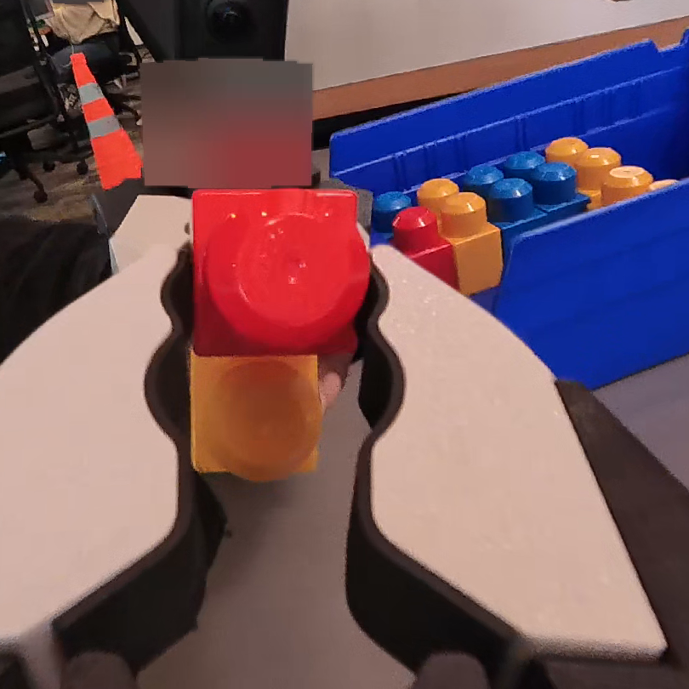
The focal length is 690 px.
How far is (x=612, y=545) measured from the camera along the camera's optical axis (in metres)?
0.076

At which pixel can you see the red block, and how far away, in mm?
(279, 280), 109 mm

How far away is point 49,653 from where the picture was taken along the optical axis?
0.062 m

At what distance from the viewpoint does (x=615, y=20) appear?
0.759m

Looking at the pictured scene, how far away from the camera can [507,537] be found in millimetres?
76

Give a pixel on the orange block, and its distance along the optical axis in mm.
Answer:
[253,421], 144 mm

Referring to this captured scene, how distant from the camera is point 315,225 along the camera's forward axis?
0.110 meters

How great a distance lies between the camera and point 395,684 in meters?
0.241

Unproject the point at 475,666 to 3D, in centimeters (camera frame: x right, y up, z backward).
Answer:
(1.1, -2.8, -6.3)

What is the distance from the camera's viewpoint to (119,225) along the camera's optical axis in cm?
20.6

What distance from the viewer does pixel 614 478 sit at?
84mm
